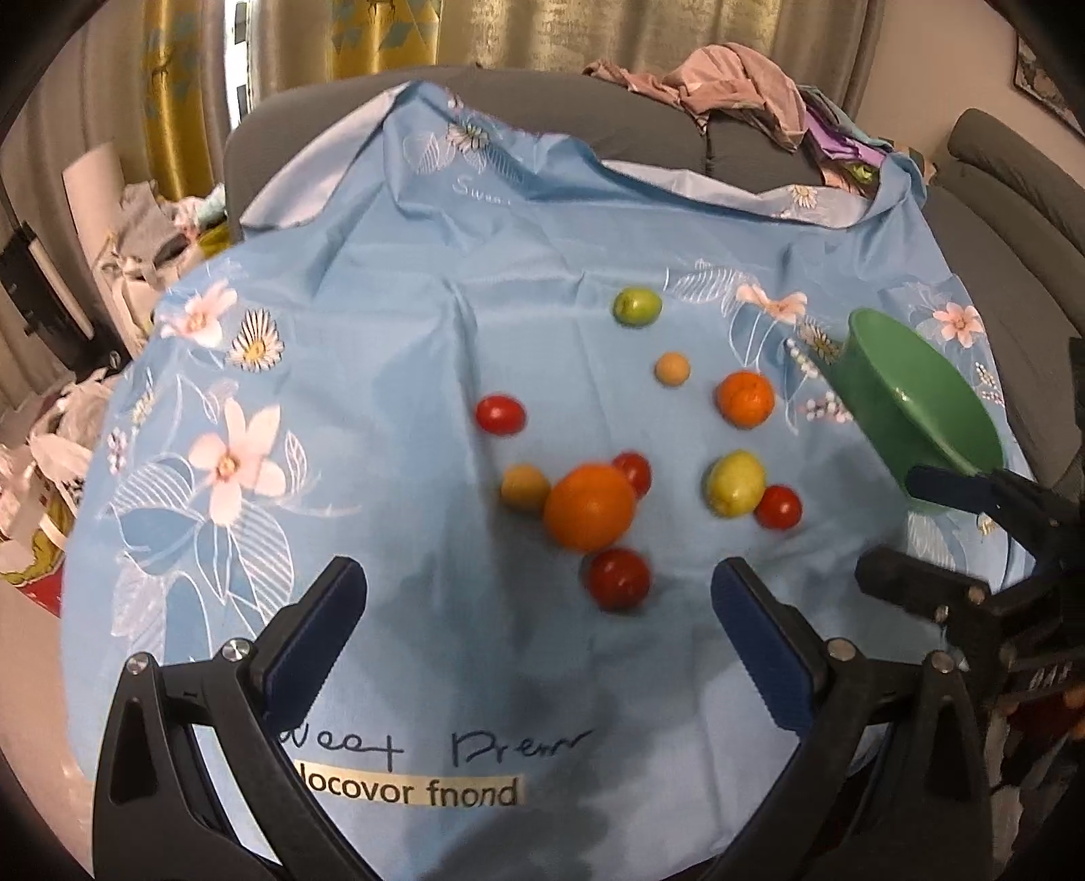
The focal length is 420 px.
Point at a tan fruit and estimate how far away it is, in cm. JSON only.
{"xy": [524, 486], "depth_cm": 21.0}
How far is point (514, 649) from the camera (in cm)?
16.6
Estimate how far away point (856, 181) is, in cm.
52.8
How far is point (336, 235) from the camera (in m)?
0.368
